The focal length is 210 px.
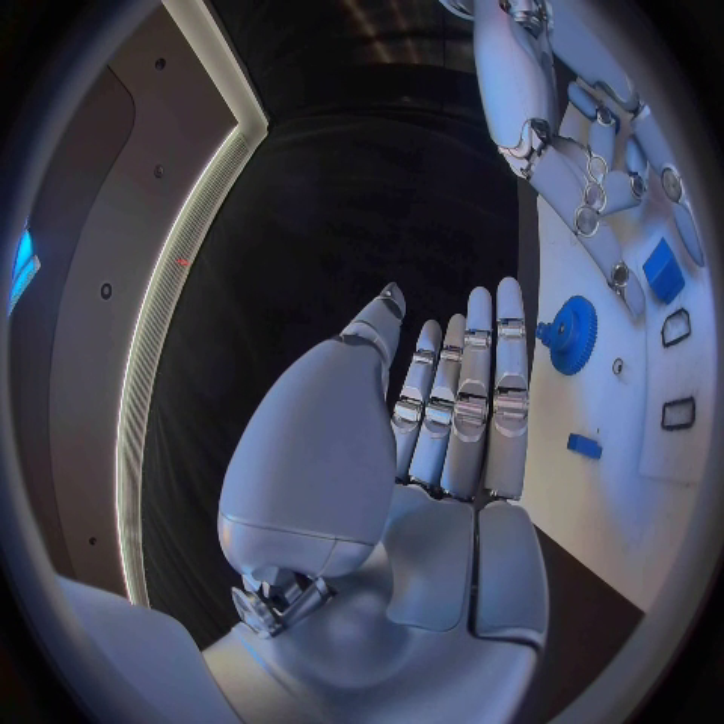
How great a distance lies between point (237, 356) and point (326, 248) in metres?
0.49

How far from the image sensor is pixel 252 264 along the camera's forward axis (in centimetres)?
79.3

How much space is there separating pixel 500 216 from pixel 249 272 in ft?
3.35

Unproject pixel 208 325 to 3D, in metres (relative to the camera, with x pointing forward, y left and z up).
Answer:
(0.812, 0.749, 0.147)

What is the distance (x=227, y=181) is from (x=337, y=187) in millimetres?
958

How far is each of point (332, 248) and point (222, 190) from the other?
3.559 ft

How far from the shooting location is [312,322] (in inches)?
26.43

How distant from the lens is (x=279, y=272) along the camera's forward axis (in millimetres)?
743

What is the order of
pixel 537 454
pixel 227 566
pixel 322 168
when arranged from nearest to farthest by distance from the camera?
pixel 537 454, pixel 227 566, pixel 322 168

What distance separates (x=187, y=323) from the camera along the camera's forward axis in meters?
0.87

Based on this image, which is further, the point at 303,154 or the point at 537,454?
the point at 303,154

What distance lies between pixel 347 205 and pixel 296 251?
24.8 cm

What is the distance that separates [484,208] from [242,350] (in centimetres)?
101.5

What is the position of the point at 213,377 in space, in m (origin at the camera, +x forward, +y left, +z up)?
(0.751, 0.659, -0.051)

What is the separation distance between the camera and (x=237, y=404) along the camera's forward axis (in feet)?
2.29

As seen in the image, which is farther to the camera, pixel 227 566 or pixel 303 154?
pixel 303 154

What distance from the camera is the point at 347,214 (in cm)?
71.1

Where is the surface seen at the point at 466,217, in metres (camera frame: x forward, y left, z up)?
(0.602, -0.355, 0.408)

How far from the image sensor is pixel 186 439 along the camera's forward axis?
0.74m

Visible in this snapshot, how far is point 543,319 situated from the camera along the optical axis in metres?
0.18

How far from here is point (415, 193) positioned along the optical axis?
2.166 feet

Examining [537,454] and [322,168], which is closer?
[537,454]

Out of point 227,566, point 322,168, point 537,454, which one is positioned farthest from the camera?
point 322,168
